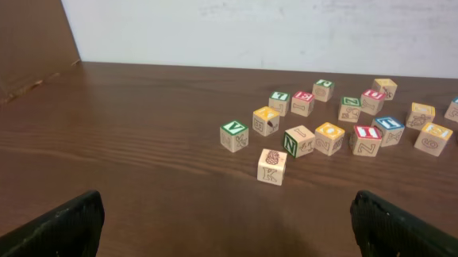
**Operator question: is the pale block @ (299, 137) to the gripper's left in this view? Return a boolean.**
False

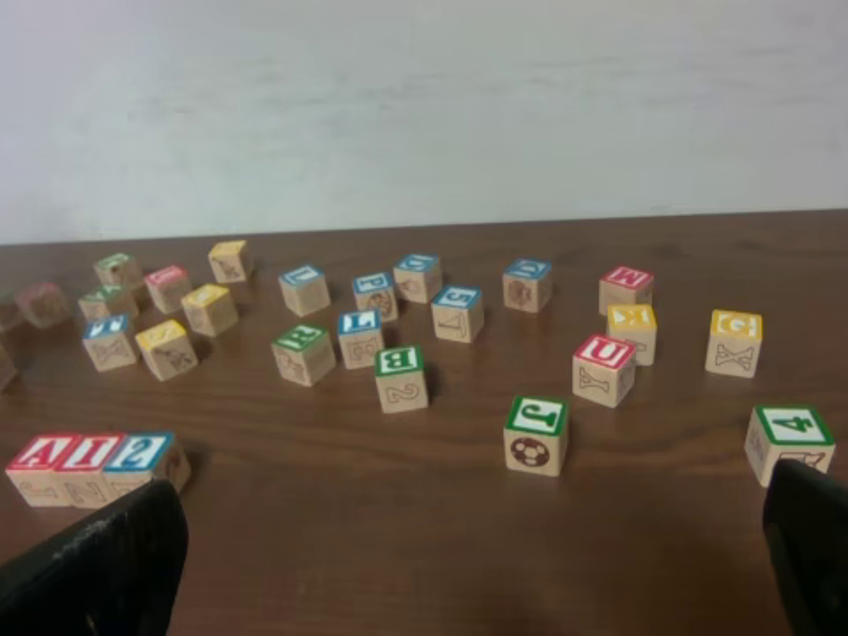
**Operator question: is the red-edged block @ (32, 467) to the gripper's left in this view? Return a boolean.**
True

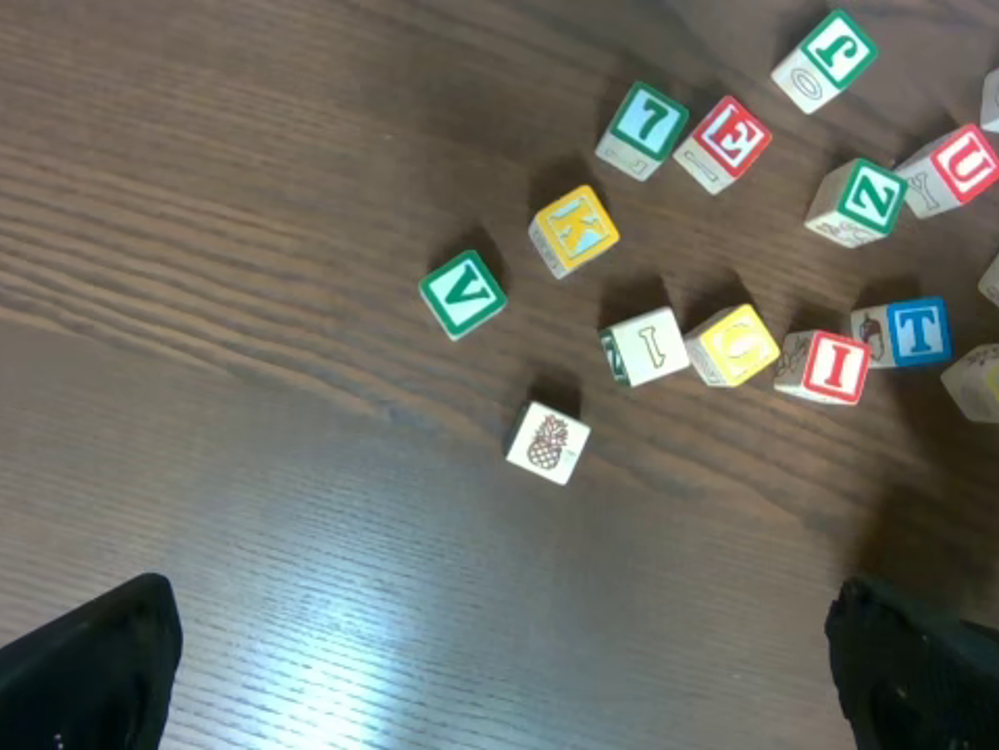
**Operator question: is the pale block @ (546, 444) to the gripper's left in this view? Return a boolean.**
False

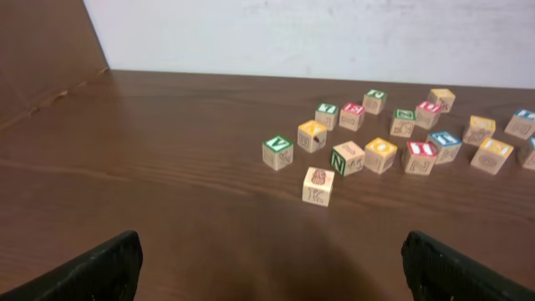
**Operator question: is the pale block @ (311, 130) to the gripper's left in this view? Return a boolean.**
False

